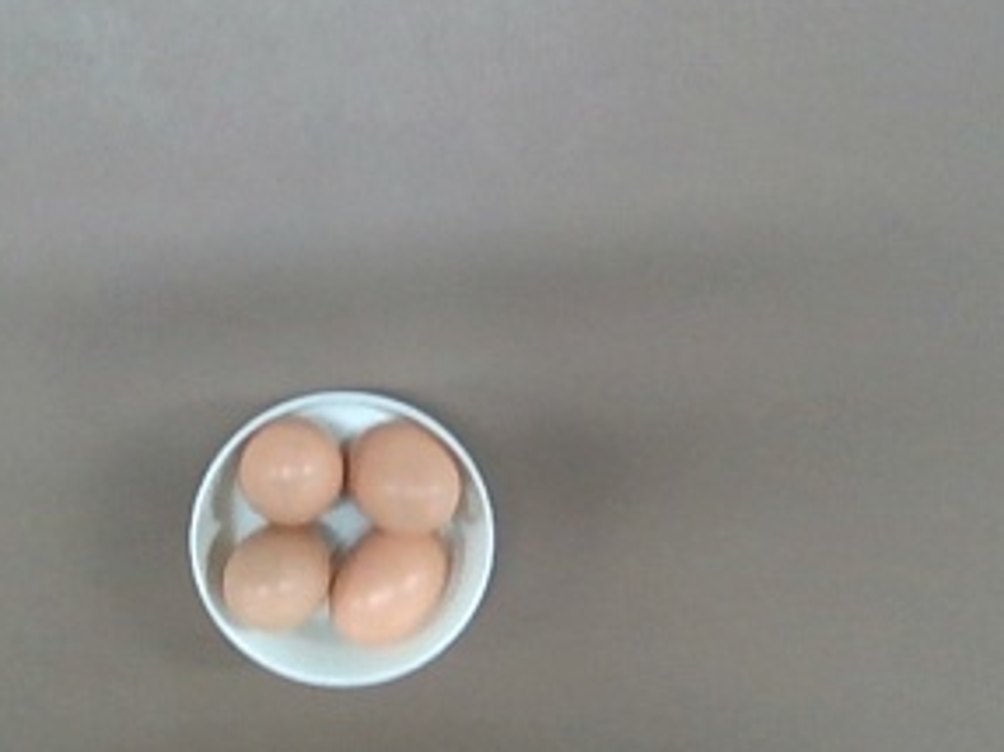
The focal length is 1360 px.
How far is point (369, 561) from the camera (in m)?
0.54
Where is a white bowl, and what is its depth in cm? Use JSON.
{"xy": [309, 655], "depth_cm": 54.3}
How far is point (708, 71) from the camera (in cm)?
55.7
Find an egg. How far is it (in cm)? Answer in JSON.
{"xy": [386, 589], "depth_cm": 53.1}
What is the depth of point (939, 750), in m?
0.60
